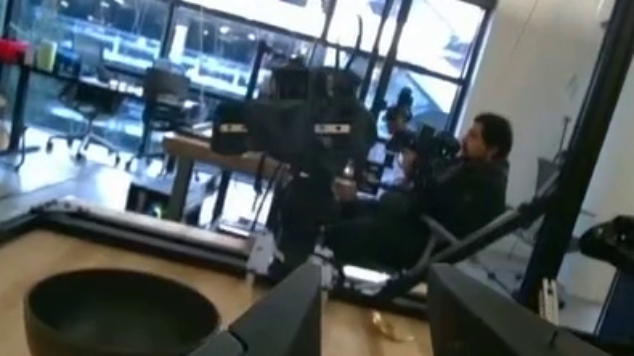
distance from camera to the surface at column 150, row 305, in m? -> The surface at column 150, row 305 sits about 0.494 m away.
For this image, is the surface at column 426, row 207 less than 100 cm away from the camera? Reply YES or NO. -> NO.
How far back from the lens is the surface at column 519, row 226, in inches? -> 30.2 in or so.
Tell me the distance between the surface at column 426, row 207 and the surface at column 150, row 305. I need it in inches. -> It comes to 80.7 in.
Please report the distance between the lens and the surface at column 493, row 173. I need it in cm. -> 218.1 cm, roughly.
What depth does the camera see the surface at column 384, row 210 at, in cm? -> The surface at column 384, row 210 sits about 240.3 cm away.
